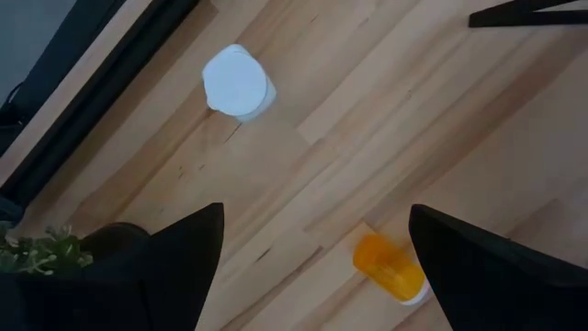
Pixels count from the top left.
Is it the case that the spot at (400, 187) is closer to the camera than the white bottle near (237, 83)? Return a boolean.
false
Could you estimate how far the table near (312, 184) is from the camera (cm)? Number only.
29.6
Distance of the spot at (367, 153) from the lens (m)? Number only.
0.291
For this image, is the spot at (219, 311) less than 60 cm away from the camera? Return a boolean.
true
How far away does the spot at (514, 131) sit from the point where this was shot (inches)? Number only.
11.6
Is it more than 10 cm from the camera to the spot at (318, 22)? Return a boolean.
true
